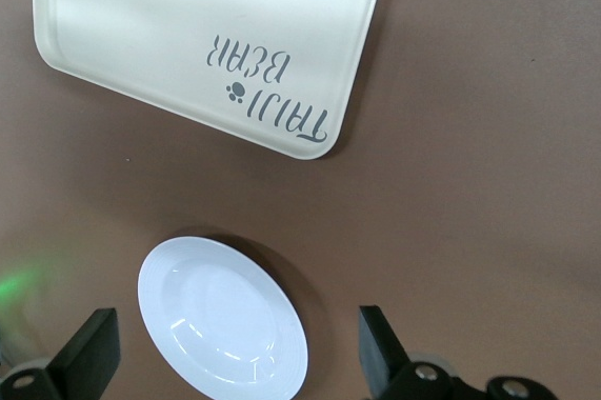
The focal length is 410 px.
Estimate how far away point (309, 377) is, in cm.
45.5
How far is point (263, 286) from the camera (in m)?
0.41
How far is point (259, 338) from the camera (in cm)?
45.1
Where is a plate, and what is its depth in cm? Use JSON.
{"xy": [222, 333], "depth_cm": 47.8}
